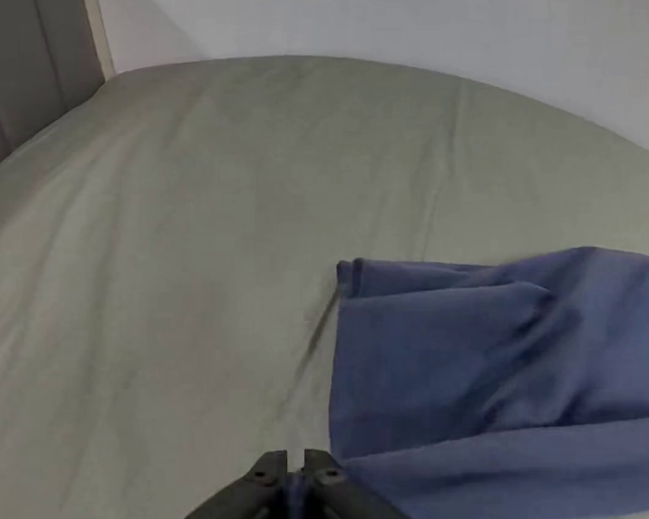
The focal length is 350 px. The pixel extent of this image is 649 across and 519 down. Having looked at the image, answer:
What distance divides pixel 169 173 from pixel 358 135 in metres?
0.19

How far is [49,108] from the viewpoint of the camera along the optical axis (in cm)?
46.9

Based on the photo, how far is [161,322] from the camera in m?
0.18

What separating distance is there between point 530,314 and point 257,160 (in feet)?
0.83

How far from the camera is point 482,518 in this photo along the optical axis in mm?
116

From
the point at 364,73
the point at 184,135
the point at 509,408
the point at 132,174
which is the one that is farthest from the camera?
the point at 364,73

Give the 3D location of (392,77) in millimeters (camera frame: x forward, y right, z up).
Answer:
(527, 115, 303)

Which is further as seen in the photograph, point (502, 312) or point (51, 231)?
point (51, 231)

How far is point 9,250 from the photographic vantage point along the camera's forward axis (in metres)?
0.23

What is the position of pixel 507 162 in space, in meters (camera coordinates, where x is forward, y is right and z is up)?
(0.346, 0.202, 0.112)

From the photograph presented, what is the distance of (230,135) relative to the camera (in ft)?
1.14

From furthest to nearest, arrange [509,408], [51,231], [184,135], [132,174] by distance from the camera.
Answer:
[184,135] → [132,174] → [51,231] → [509,408]

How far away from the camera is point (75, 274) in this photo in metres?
0.21

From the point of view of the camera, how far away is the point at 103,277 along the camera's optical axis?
0.20m

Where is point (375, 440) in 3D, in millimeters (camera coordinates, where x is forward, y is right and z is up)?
(147, 25, -84)

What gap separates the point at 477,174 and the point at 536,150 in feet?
0.49

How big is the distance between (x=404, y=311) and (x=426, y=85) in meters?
0.47

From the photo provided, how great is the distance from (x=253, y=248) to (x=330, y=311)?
71 millimetres

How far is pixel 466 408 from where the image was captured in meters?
0.16

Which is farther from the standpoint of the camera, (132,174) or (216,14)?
(216,14)

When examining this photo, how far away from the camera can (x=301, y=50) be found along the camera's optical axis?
620 mm

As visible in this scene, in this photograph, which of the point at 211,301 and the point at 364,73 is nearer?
the point at 211,301

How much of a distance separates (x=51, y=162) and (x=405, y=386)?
459 millimetres
